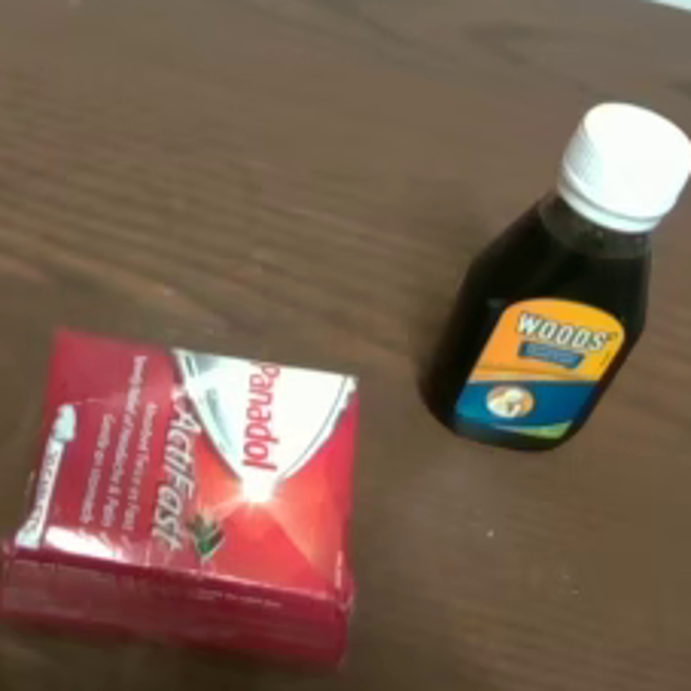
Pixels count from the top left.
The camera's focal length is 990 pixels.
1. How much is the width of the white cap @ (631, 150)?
Around 2.9 cm across.
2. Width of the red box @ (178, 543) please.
My estimate is 7.6 cm.
